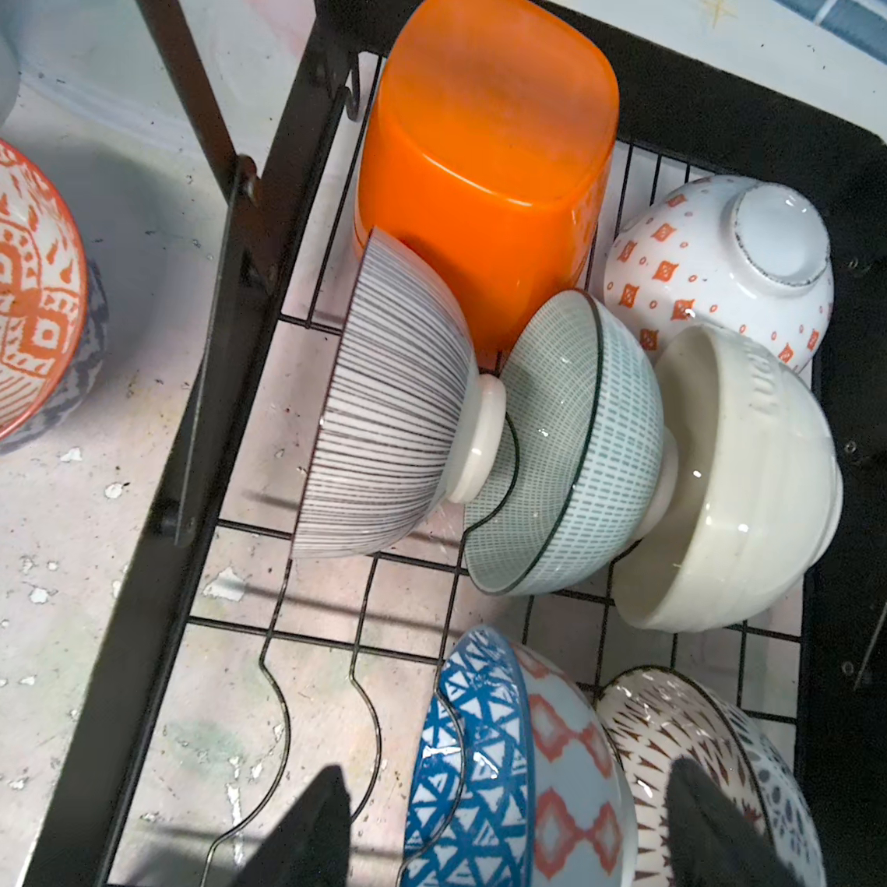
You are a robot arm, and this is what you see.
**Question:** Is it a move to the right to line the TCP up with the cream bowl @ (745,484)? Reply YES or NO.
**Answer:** YES

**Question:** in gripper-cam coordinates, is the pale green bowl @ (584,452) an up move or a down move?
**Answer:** up

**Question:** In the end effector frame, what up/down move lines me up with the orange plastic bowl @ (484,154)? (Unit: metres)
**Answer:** 0.103 up

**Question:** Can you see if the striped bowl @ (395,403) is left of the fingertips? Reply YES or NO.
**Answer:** YES

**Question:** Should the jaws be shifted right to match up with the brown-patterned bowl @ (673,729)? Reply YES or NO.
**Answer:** YES

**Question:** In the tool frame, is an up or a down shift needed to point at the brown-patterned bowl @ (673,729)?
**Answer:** down

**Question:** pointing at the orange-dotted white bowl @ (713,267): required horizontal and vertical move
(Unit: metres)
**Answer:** 0.096 to the right, then 0.065 up

